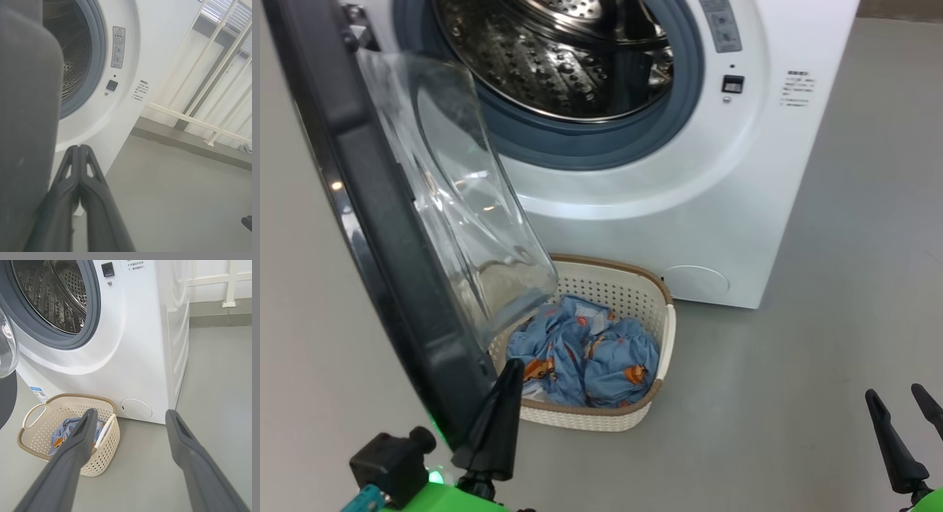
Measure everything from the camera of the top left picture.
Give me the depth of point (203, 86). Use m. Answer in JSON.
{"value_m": 1.54}
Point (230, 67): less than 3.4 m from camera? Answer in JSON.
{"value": true}
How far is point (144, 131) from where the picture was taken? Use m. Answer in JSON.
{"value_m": 1.48}
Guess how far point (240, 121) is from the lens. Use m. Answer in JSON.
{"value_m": 1.66}
